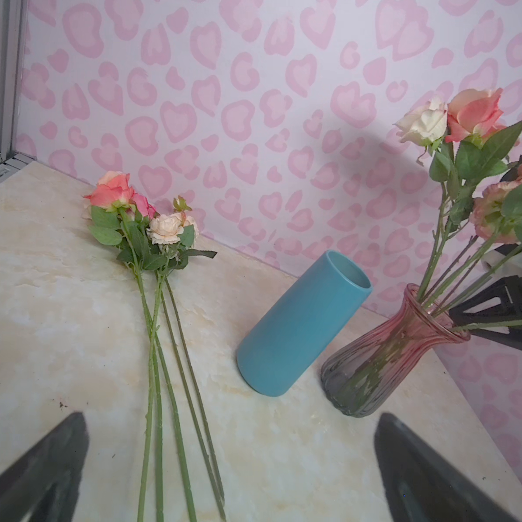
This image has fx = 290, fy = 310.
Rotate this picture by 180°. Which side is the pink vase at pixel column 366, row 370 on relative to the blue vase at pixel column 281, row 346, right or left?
left
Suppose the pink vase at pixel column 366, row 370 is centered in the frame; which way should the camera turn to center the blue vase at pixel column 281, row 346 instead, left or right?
left
